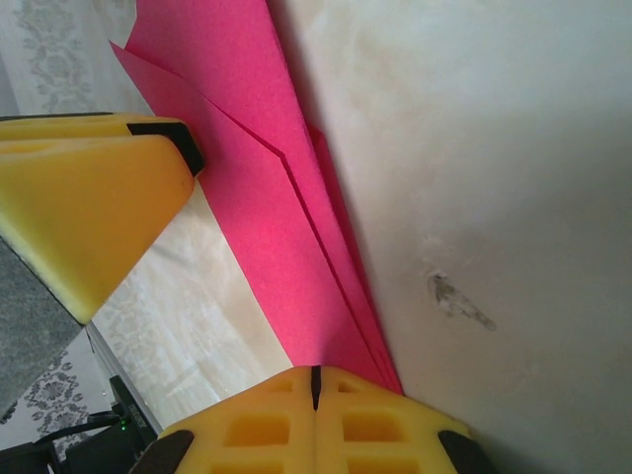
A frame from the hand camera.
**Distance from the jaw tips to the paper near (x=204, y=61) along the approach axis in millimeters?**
About 35 millimeters.

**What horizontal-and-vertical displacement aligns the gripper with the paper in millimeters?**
You'd go 28 millimeters left and 71 millimeters up.

